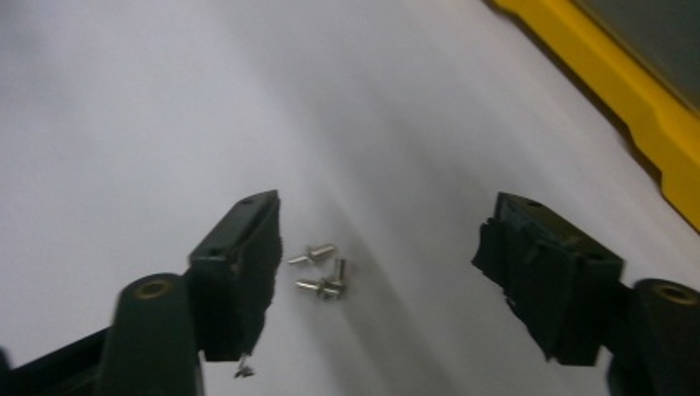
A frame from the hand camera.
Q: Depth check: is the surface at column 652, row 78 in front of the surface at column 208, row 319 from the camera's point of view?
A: No.
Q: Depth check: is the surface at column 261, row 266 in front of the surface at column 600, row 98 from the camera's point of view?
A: Yes.
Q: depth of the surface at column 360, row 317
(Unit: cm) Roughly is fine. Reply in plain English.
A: The camera depth at the surface at column 360, row 317 is 14 cm.
